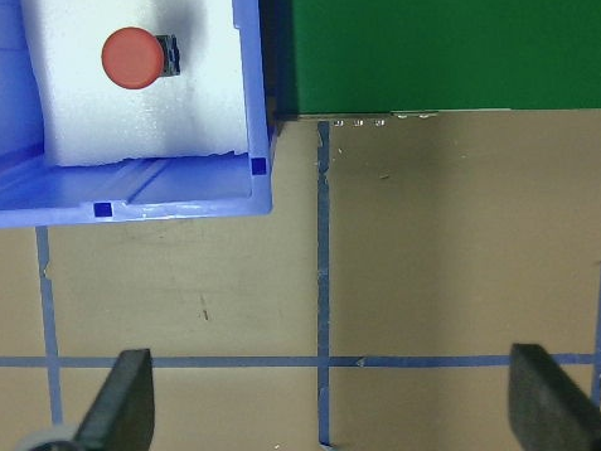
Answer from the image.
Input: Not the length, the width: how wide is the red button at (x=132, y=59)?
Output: Best guess: 38 millimeters.
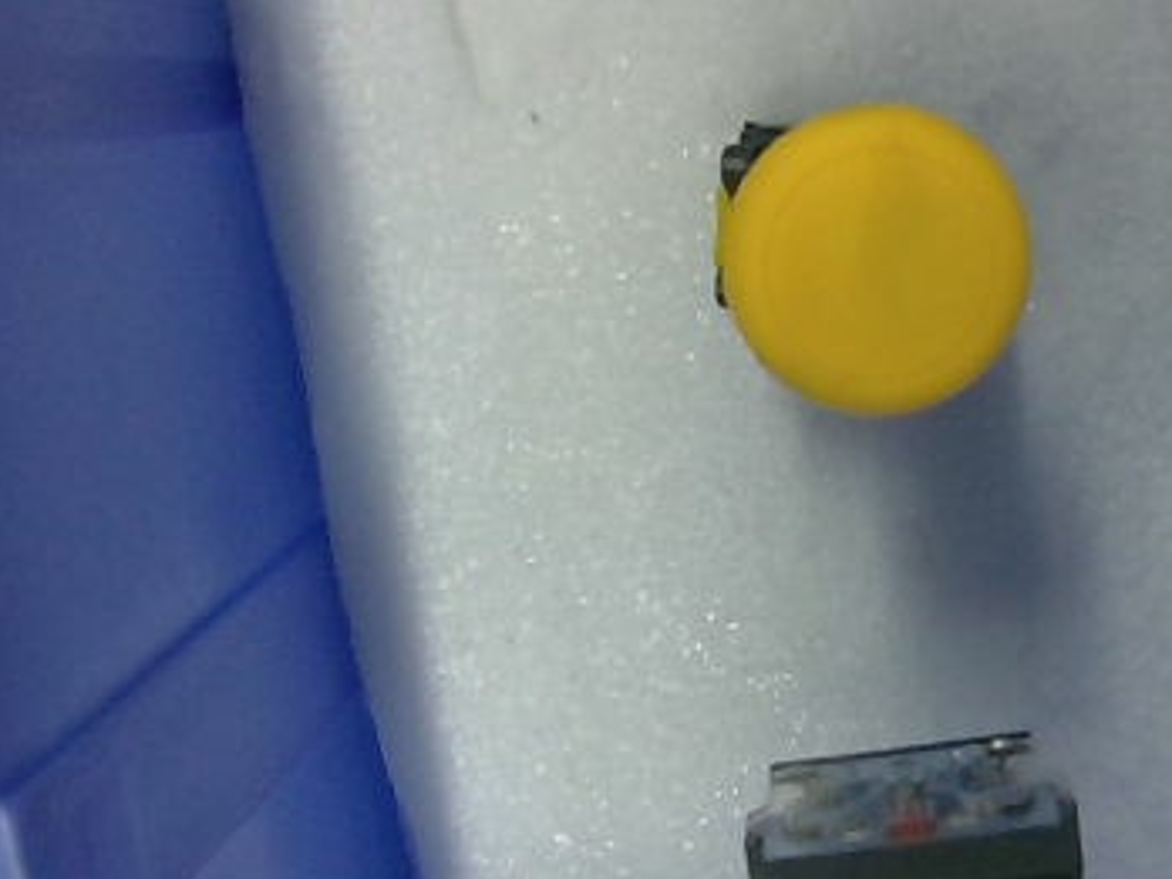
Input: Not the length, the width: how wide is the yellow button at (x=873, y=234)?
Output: Best guess: 38 millimeters.
